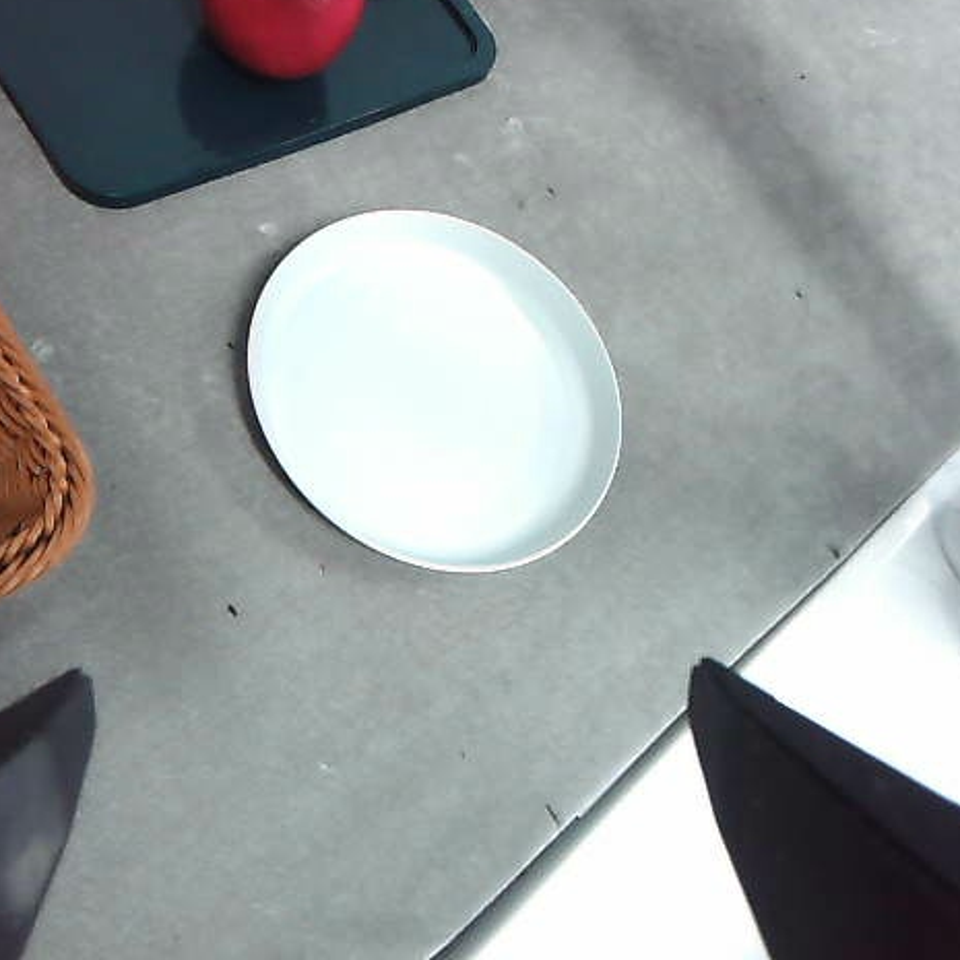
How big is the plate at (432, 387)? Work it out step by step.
Real size ≈ 19.0 cm
Opposite edges: (256, 302), (612, 480)
Apparent size = sqrt((612 - 256)^2 + (480 - 302)^2) = 398 px
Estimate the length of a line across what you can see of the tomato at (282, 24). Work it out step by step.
Real size ≈ 7.6 cm
Opposite edges: (207, 24), (360, 24)
Apparent size = 360 - 207 = 153 px
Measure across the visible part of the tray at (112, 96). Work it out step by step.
Real size ≈ 24.5 cm
Opposite edges: (5, 88), (463, 88)
Apparent size = 463 - 5 = 458 px
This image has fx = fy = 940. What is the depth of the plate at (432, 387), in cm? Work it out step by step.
Depth = focal length * real size / apparent size = 940 * 19.0 / 398 = 44.9 cm
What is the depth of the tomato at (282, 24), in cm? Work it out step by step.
Depth = focal length * real size / apparent size = 940 * 7.6 / 153 = 46.7 cm
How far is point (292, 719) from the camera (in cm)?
37.8
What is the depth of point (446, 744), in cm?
39.5
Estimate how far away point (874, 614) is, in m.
0.494
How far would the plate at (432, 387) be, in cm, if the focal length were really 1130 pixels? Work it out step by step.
Depth = focal length * real size / apparent size = 1130 * 19.0 / 398 = 53.9 cm
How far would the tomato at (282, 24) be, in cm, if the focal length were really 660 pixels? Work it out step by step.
Depth = focal length * real size / apparent size = 660 * 7.6 / 153 = 32.8 cm
